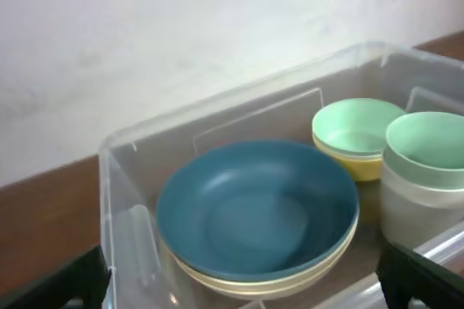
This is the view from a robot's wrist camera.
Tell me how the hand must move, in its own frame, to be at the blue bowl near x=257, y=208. right by 0.014 metres, down by 0.133 metres, forward by 0.210 metres
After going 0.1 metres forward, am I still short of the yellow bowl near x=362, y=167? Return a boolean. true
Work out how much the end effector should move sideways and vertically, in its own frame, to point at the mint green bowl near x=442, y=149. right by 0.176 metres, down by 0.031 metres
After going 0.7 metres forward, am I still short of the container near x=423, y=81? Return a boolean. false
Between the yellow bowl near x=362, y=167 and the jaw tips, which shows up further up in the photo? the yellow bowl near x=362, y=167
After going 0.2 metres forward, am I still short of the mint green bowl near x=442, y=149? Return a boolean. false
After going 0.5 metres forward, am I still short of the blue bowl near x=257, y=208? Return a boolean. false
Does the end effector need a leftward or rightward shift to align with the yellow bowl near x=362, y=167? right
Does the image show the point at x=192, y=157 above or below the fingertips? above
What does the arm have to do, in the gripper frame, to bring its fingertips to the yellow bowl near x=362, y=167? right by 0.138 metres, down by 0.086 metres, forward by 0.227 metres
